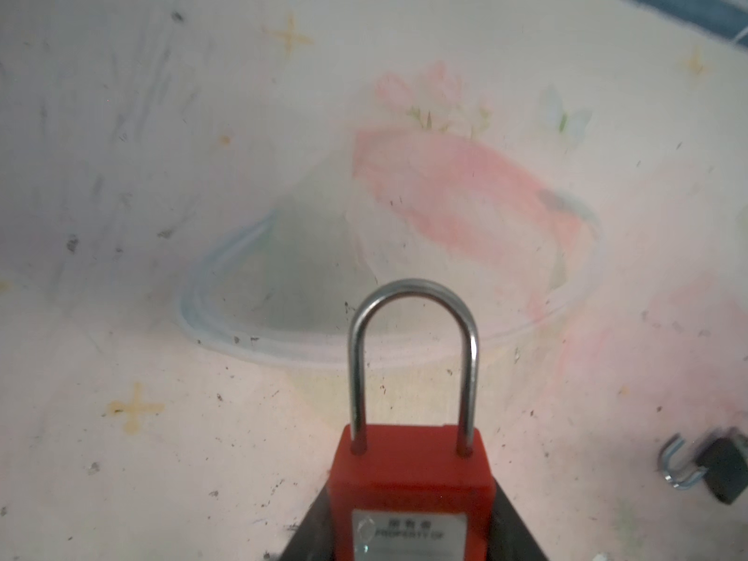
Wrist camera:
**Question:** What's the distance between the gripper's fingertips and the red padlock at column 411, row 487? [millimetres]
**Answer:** around 25 mm

